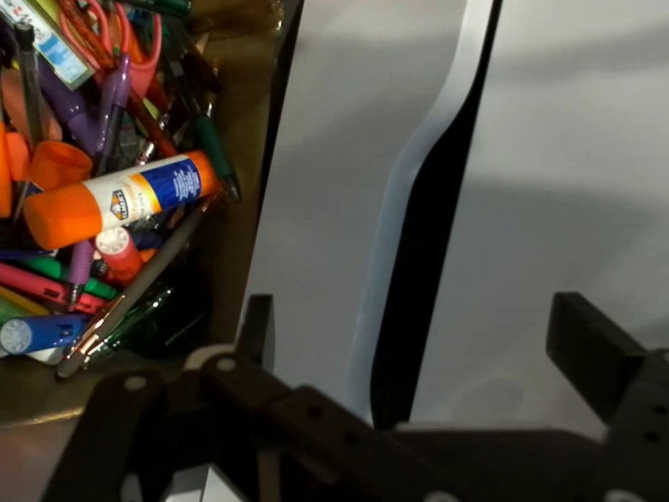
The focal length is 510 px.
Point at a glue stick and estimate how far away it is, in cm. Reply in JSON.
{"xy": [123, 199], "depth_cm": 25.8}
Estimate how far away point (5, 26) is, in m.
0.256
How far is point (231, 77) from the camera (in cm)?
31.3
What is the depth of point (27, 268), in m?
0.273
